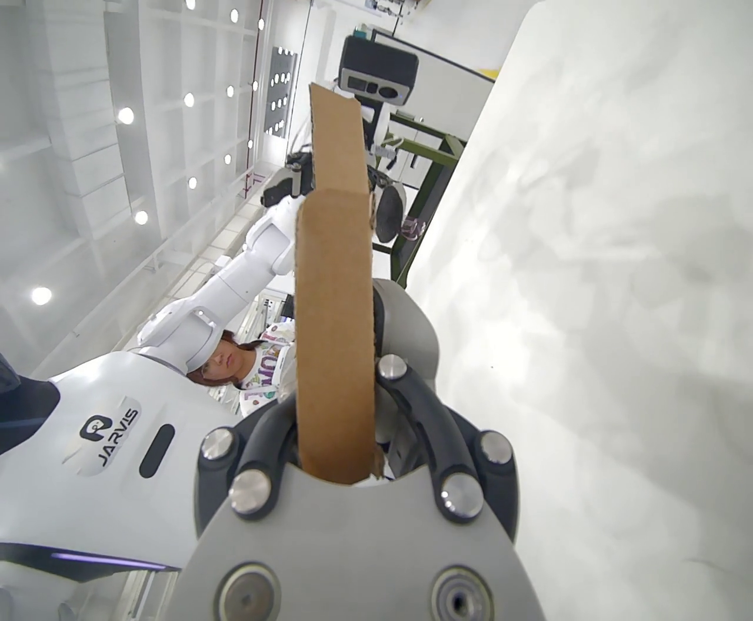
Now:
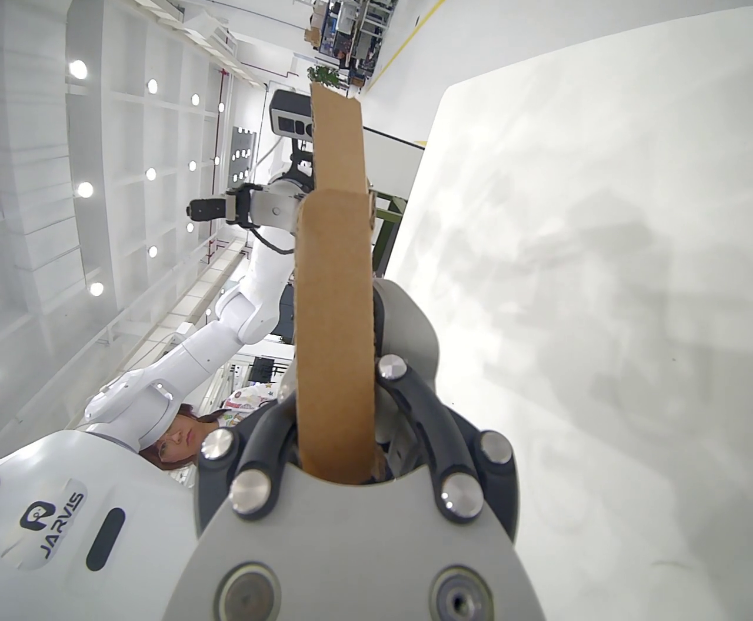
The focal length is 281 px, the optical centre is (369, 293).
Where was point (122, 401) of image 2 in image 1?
[167, 327]
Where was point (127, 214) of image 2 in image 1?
[167, 142]
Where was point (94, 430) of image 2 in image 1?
[146, 352]
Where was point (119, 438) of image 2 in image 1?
[168, 361]
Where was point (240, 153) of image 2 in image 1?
[279, 77]
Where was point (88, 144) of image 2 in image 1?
[127, 66]
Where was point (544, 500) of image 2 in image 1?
[574, 476]
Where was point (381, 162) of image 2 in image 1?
[433, 94]
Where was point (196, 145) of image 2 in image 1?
[235, 68]
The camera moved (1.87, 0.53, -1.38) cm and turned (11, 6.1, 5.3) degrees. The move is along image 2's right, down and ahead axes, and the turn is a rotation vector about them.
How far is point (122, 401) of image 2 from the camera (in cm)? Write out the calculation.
In image 1: (167, 327)
Lens distortion: too large to triangulate
Estimated depth ≈ 46.9 cm
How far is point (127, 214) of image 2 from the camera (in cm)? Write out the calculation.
In image 1: (167, 142)
Lens distortion: too large to triangulate
Estimated depth ≈ 440.3 cm
